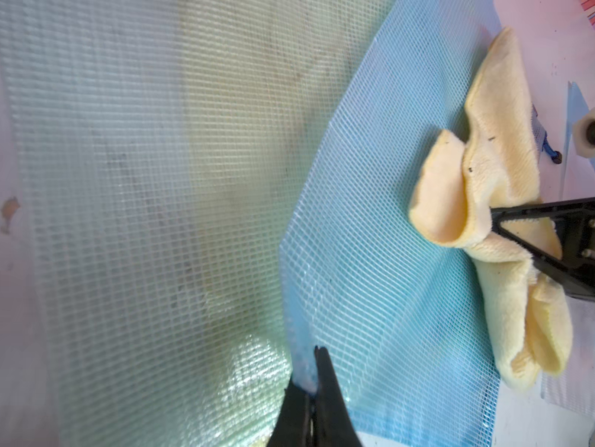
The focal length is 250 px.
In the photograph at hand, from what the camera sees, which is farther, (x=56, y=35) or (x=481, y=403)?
(x=481, y=403)

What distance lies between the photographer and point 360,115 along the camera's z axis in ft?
0.451

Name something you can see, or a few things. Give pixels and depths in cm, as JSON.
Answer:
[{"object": "crumpled yellow cloth", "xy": [492, 186], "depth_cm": 17.2}]

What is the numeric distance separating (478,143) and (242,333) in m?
0.189

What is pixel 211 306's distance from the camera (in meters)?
0.108

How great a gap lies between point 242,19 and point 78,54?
0.221ft

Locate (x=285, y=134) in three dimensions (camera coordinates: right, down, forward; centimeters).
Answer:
(-0.6, -4.1, 12.4)

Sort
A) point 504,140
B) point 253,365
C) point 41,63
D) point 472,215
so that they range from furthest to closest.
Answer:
point 504,140
point 472,215
point 253,365
point 41,63

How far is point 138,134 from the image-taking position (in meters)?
0.097

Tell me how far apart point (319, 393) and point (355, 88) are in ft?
0.452

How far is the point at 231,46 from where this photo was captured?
11.4cm

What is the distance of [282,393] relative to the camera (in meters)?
0.123

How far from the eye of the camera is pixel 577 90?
37.3 centimetres

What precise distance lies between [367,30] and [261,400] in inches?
7.75

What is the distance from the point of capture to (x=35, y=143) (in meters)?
0.084

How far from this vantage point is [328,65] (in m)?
0.136

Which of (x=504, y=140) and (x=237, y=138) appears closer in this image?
(x=237, y=138)

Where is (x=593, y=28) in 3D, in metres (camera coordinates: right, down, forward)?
(0.568, -0.350, 0.449)
